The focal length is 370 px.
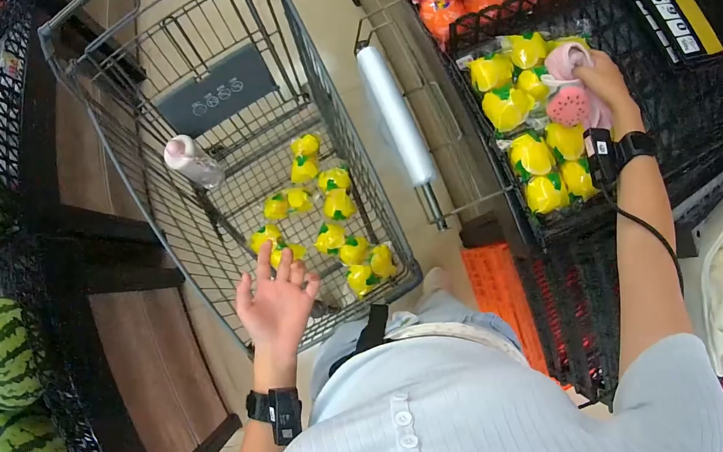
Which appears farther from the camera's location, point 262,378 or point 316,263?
point 316,263

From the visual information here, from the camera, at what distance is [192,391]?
1.086 meters

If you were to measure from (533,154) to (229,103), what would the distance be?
0.674 m

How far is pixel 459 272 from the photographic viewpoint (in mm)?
1392

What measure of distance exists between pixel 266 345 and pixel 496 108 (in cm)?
45.9

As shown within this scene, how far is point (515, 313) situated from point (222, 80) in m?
0.974

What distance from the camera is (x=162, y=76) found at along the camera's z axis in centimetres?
67.9

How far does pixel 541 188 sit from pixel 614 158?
0.478ft

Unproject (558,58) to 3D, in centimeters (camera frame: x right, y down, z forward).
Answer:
(28.9, -23.8, 45.0)

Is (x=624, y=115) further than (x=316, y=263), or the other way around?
(x=316, y=263)

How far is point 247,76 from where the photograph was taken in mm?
782

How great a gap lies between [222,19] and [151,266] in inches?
35.41

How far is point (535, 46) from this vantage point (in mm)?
500

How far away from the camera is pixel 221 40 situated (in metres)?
0.685

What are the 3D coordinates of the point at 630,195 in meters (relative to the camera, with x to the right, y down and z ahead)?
(0.302, -0.029, 0.339)

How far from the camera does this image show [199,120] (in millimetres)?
817

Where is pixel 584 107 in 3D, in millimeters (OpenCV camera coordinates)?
(314, -161, 437)

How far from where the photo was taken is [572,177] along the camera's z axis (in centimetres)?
50.0

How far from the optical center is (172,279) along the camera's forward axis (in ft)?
4.177

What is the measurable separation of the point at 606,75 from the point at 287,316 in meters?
0.541
